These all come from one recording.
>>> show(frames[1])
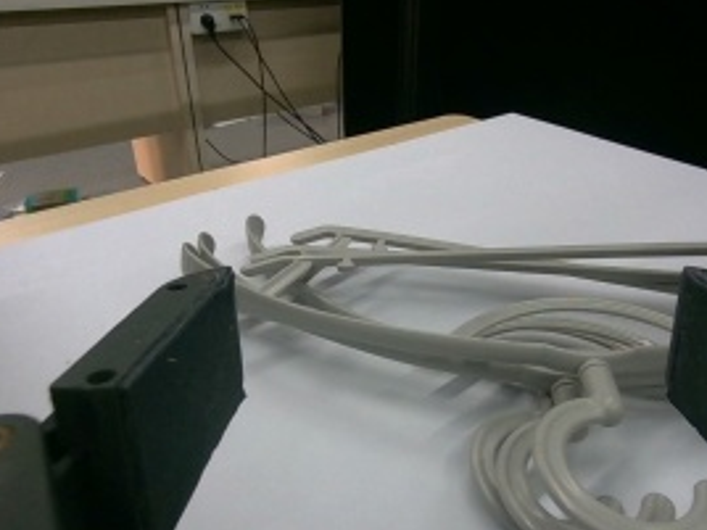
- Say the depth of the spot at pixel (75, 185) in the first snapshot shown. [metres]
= 2.011
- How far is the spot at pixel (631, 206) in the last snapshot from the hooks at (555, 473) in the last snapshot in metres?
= 0.338
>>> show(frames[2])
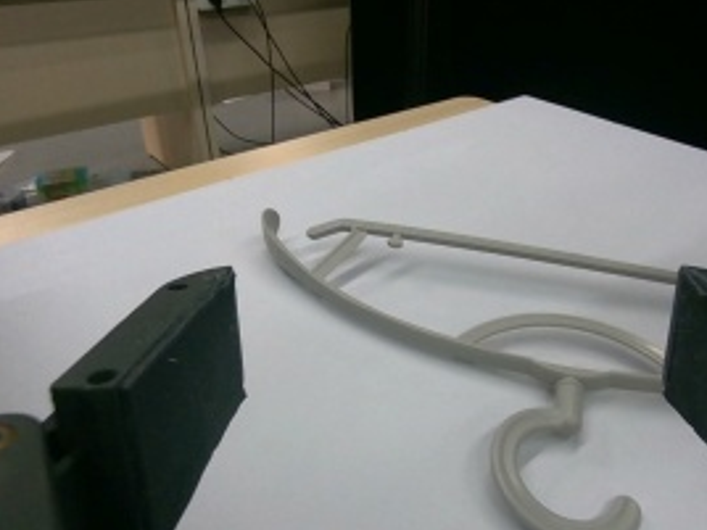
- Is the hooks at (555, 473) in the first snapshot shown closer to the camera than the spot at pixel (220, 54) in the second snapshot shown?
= yes
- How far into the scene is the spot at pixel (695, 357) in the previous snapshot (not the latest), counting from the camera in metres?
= 0.090
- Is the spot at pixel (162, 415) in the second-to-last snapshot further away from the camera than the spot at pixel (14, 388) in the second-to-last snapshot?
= no
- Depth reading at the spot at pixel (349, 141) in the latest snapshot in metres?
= 0.611
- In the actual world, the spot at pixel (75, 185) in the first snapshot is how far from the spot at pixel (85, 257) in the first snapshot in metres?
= 1.792
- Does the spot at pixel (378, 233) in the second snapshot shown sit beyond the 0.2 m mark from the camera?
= yes
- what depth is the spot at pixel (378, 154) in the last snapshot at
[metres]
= 0.539
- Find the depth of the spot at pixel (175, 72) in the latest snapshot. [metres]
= 1.573
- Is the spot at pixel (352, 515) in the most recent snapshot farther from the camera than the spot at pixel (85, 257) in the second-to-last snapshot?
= no
